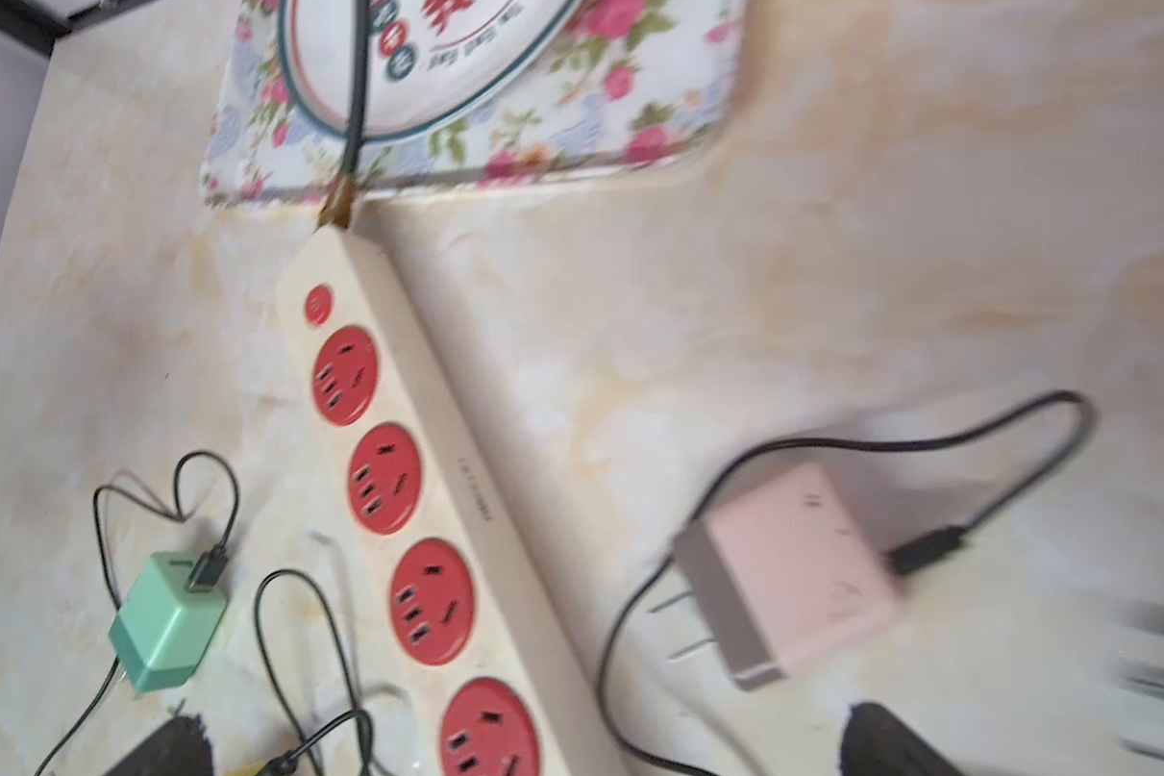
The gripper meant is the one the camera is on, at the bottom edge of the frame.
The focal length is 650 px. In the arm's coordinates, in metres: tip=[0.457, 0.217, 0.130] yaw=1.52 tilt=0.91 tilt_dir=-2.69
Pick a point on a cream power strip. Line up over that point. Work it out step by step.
Cream power strip: pixel (486, 566)
Spot straight below the gripper: (736, 678)
Gap right in the image: about -0.070 m
Gap up in the image: about 0.030 m
Image right, in the arm's axes = (cos(yaw), sin(yaw)) = (cos(1.52), sin(1.52)) = (0.051, 0.999)
Image up, in the arm's axes = (-sin(yaw), cos(yaw)) = (-0.999, 0.051)
Move = gap right * image right + gap up * image up = -0.070 * (0.051, 0.999) + 0.030 * (-0.999, 0.051) = (-0.034, -0.068) m
Target = tip + move = (0.457, 0.217) + (-0.034, -0.068) = (0.423, 0.149) m
Distance to move = sqrt((-0.034)^2 + (-0.068)^2) = 0.076 m
Lined up before the move (within 0.02 m)? 0.076 >= 0.02, so no
